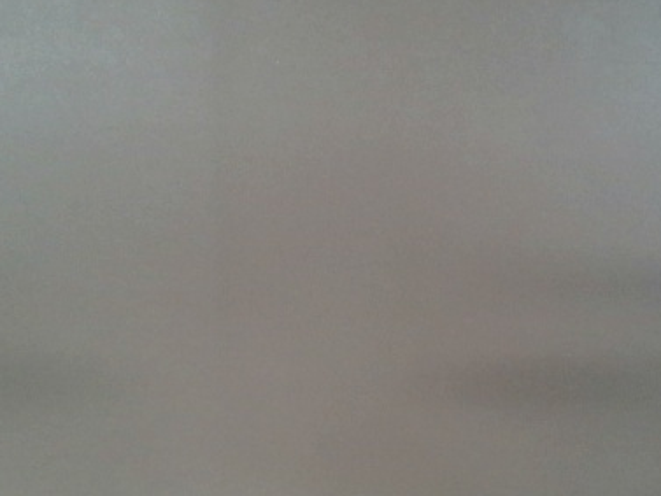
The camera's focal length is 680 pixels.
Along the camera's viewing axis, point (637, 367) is 58.8 cm out.
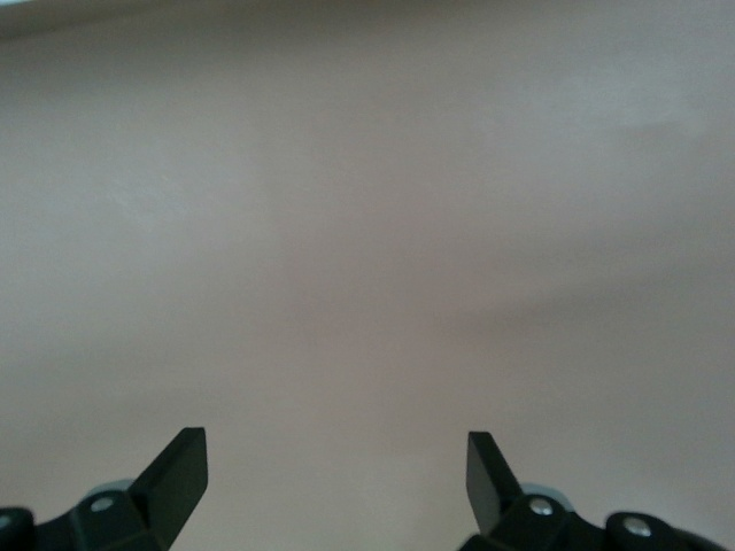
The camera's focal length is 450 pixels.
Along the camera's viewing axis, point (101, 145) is 57.5 cm out.
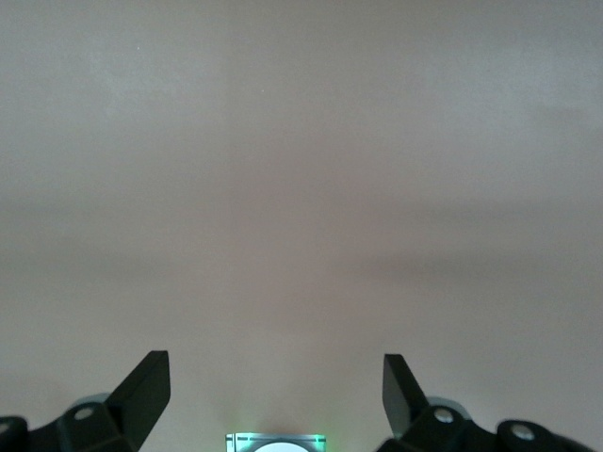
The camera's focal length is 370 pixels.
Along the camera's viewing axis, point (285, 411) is 69.4 cm out.
